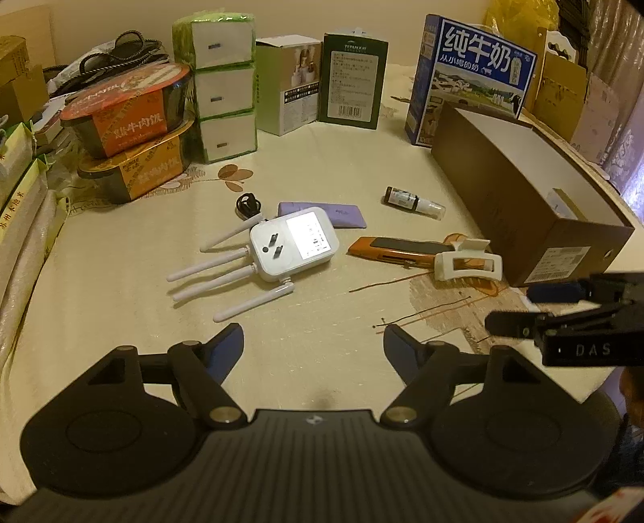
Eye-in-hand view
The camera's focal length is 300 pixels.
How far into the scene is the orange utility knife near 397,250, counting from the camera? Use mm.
332 mm.

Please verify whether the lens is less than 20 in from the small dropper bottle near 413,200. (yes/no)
Yes.

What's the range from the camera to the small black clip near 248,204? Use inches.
14.8 in.

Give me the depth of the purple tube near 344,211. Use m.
0.380 m.

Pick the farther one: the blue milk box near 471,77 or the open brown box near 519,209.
The blue milk box.

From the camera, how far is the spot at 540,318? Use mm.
140 mm.

